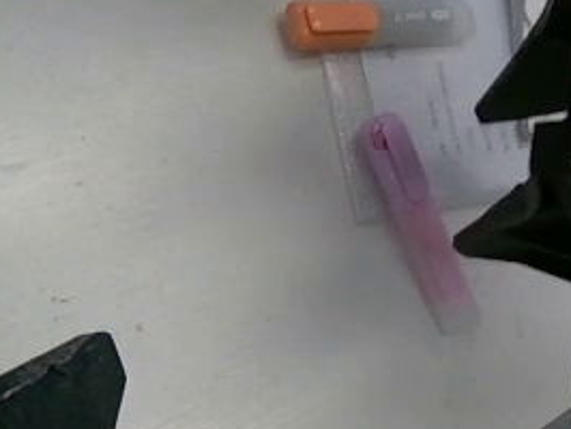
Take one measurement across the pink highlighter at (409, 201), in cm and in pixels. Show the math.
True size: about 12.2 cm
Endpoints: (375, 116), (462, 333)
Size in the image = sqrt((462 - 375)^2 + (333 - 116)^2) = 234 px
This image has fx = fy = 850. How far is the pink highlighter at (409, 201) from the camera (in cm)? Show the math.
Depth = focal length * true size / size in the image = 850 * 12.2 / 234 = 44.3 cm
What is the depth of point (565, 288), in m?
0.502
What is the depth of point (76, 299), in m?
0.329
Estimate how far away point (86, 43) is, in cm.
34.7
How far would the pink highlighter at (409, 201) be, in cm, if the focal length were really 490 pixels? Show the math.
Depth = focal length * true size / size in the image = 490 * 12.2 / 234 = 25.5 cm
